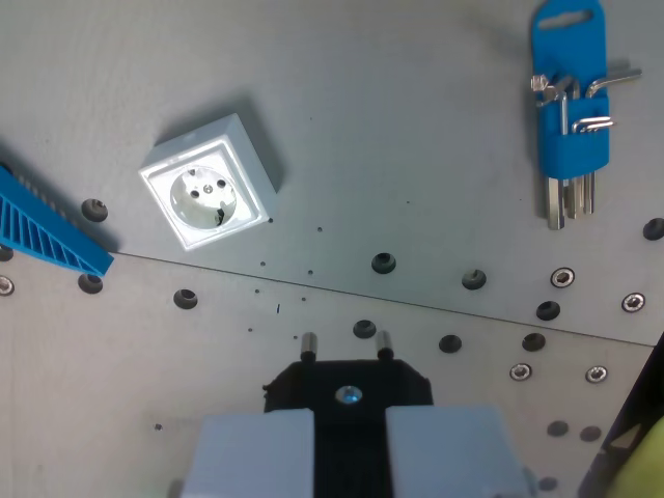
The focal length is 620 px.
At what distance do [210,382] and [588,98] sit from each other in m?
0.350

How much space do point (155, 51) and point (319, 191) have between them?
0.137m

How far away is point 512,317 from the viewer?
49.1 cm

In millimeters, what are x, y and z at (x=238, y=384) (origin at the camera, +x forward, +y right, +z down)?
(518, -77, 107)

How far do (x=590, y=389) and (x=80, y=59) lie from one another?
17.84 inches

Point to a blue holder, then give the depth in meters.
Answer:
(569, 93), 0.399 meters

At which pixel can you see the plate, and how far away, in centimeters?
(415, 156), 43.1 centimeters

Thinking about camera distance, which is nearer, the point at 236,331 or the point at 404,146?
the point at 404,146

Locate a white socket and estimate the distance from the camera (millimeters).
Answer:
[211,194], 408 millimeters

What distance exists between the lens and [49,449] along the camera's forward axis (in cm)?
55.1

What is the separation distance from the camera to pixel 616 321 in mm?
493

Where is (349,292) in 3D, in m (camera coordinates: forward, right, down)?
(0.479, 0.012, 0.029)

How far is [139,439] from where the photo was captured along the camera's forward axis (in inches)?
21.46

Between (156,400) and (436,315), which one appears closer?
(436,315)

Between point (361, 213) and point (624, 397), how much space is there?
0.277 m

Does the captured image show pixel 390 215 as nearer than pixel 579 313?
Yes

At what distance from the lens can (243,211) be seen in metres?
0.393

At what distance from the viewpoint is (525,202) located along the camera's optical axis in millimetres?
447

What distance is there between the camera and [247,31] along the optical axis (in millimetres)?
393

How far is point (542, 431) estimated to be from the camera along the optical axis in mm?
543
